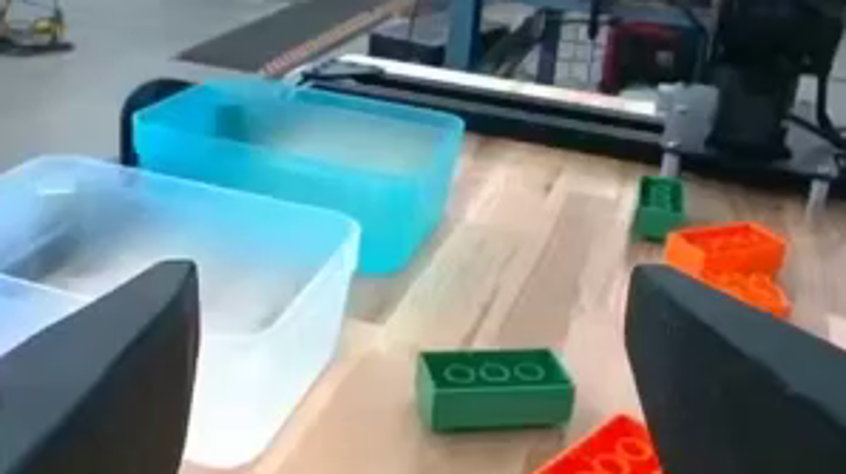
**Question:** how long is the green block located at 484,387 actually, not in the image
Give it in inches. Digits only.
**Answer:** 2.6

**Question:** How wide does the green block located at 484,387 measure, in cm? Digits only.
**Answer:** 3.4

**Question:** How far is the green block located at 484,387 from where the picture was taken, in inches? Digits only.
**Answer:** 15.5

